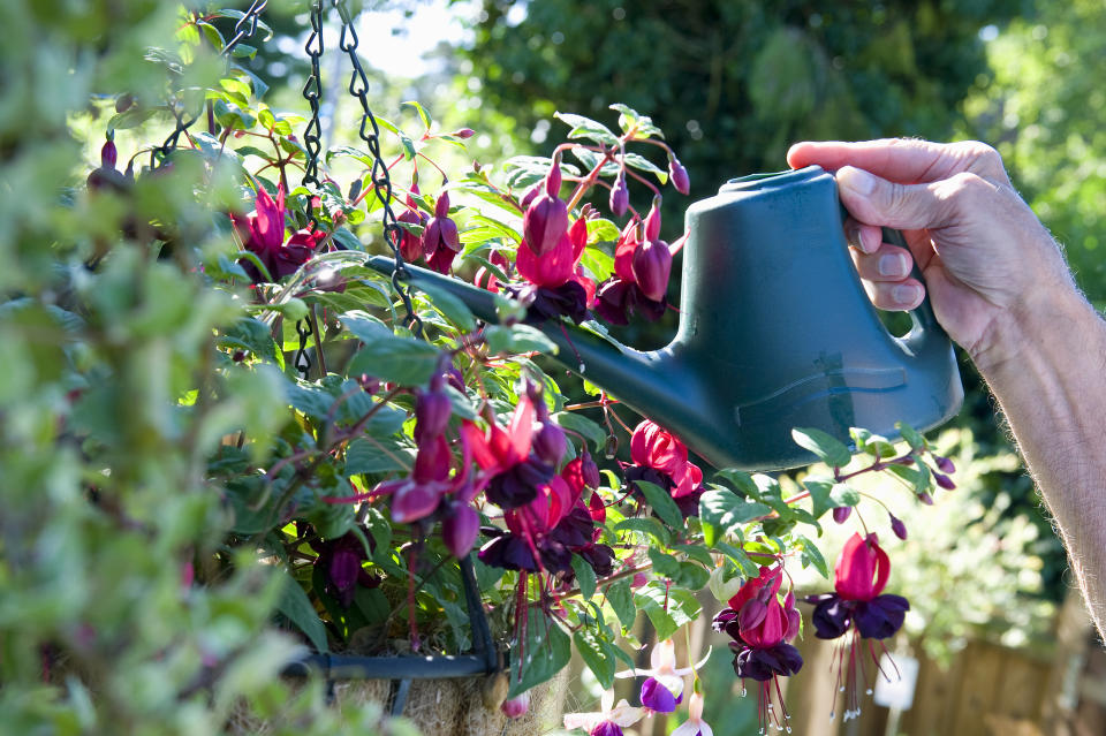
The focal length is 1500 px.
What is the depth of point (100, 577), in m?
0.533
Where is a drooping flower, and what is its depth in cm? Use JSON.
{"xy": [857, 612], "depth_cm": 85.3}
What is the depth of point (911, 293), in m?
1.045
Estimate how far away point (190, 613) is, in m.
0.539
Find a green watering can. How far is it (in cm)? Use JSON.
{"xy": [765, 332], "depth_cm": 88.5}
